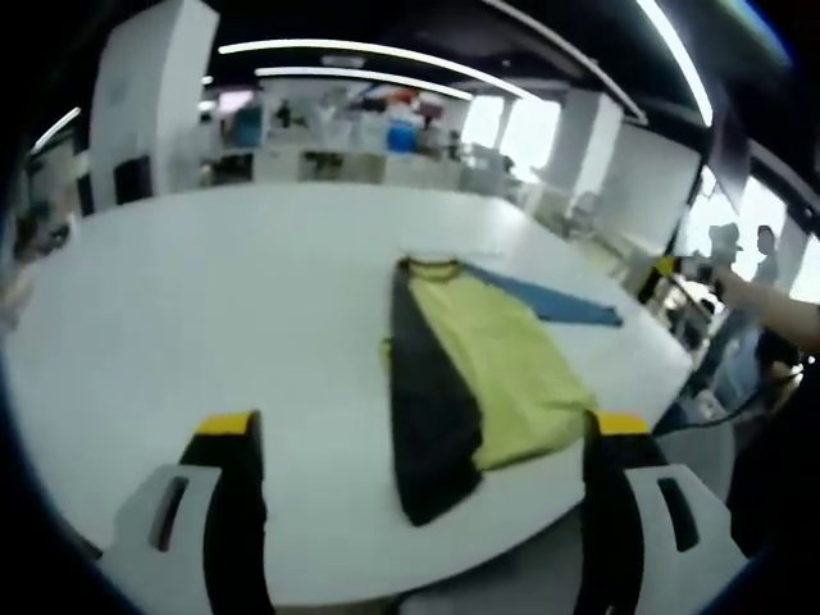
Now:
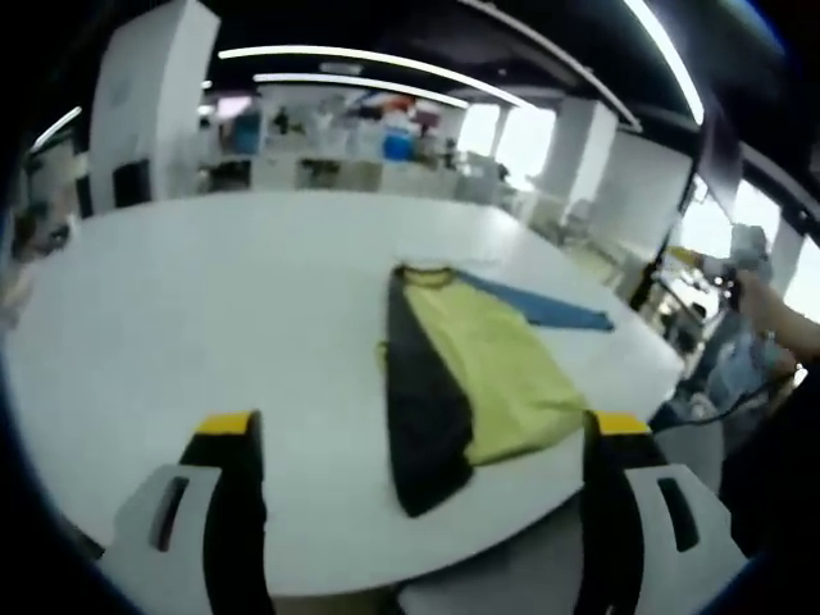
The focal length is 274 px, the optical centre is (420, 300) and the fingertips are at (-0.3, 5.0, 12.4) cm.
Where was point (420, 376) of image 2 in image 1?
[427, 374]
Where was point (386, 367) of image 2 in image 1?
[390, 365]
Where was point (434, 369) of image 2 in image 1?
[442, 367]
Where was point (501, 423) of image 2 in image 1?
[509, 424]
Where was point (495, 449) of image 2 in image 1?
[503, 452]
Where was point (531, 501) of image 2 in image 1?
[539, 507]
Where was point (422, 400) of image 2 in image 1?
[424, 397]
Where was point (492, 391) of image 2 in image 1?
[500, 390]
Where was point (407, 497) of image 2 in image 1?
[411, 505]
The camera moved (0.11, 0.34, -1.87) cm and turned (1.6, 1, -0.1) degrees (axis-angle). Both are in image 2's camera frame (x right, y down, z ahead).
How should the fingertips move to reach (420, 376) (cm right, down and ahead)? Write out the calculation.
Match in image 1: (427, 374)
Lens distortion: small
With the camera's turn undone = (427, 374) rotated by (-1.6, -1, 0.1) degrees = (422, 382)
Shift in y = 382 - 376 = 6 px, too small to triangulate
Depth ≈ 35.1 cm
Right of the camera ≈ 0.1 cm
Down from the camera ≈ 10.0 cm
Offset = (right, down, depth) - fingertips = (0.1, 10.0, 35.1) - (-0.3, 5.0, 12.4) = (0.4, 5.0, 22.7) cm
Between the fingers? no
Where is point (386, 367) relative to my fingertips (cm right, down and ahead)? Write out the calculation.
Match in image 1: (390, 365)
Lens distortion: small
With the camera's turn undone = (390, 365) rotated by (-1.6, -1, 0.1) degrees = (385, 373)
Shift in y = 373 - 367 = 6 px, too small to triangulate
Depth ≈ 35.3 cm
Right of the camera ≈ -4.5 cm
Down from the camera ≈ 8.8 cm
Offset = (right, down, depth) - fingertips = (-4.5, 8.8, 35.3) - (-0.3, 5.0, 12.4) = (-4.2, 3.8, 22.9) cm
Between the fingers? no
